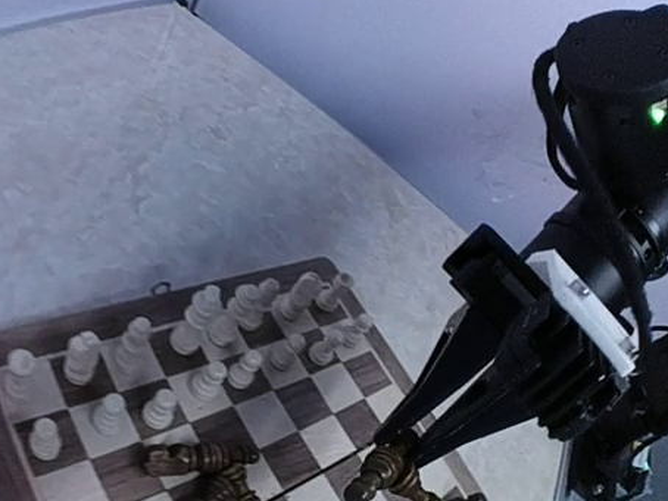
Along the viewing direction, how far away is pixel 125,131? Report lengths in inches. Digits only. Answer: 16.9
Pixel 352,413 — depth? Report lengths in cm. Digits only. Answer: 33.0
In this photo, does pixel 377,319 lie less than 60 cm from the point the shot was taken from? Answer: yes
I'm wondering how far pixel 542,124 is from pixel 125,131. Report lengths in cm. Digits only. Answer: 48.0
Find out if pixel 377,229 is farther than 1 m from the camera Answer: no
